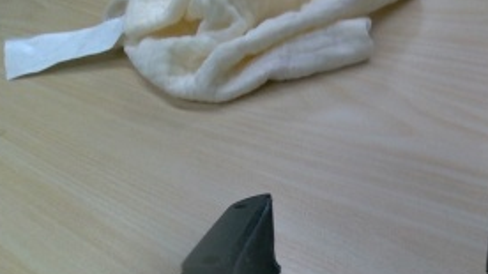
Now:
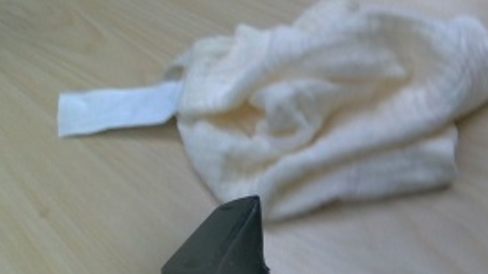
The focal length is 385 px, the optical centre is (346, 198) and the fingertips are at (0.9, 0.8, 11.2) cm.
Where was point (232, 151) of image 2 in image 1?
[175, 45]
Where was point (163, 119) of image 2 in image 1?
[110, 46]
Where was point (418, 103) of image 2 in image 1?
out of view
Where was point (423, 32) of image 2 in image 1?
out of view
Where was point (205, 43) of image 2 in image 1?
out of view
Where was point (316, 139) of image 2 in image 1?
[249, 30]
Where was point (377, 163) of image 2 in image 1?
[304, 41]
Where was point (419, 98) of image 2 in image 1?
out of view
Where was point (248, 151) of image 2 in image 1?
[190, 43]
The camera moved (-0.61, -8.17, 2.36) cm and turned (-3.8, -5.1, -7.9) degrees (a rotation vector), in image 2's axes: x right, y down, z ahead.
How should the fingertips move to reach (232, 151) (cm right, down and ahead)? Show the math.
In image 1: (175, 45)
Lens distortion: small
Corrected for the turn = (175, 45) rotated by (3.8, 5.1, 7.9) degrees = (234, 0)
Parallax in y = 0 - 151 = -151 px
Pixels from centre = 0 - 198 = -198 px
Depth = (focal length * move down - pixels from centre * move ahead) / parallax = (385 * (-8.17) - (-198) * 2.36) / (-151) = (-3145.45 - (-467.28)) / (-151) = -2678.17 / (-151) = 17.7 cm
Right of the camera = (x - centre x) * depth / focal length = (232 - 346) * 17.7 / 385 = -5.2 cm
Down from the camera = (y - centre y) * depth / focal length = (151 - 198) * 17.7 / 385 = -2.2 cm
Offset = (right, down, depth) - fingertips = (-5.2, -2.2, 17.7) - (0.9, 0.8, 11.2) = (-6.1, -3.0, 6.5) cm
Between the fingers? no
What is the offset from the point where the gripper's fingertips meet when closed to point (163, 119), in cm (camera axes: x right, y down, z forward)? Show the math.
In image 1: (110, 46)
Lens distortion: small
Corrected for the turn = (110, 46) rotated by (3.8, 5.1, 7.9) degrees = (172, -5)
Parallax in y = -5 - 119 = -124 px
Pixels from centre = -5 - 198 = -203 px
Depth = (focal length * move down - pixels from centre * move ahead) / parallax = (385 * (-8.17) - (-203) * 2.36) / (-124) = (-3145.45 - (-479.08)) / (-124) = -2666.37 / (-124) = 21.5 cm
Right of the camera = (x - centre x) * depth / focal length = (163 - 346) * 21.5 / 385 = -10.2 cm
Down from the camera = (y - centre y) * depth / focal length = (119 - 198) * 21.5 / 385 = -4.4 cm
Offset = (right, down, depth) - fingertips = (-10.2, -4.4, 21.5) - (0.9, 0.8, 11.2) = (-11.1, -5.2, 10.3) cm
Between the fingers? no
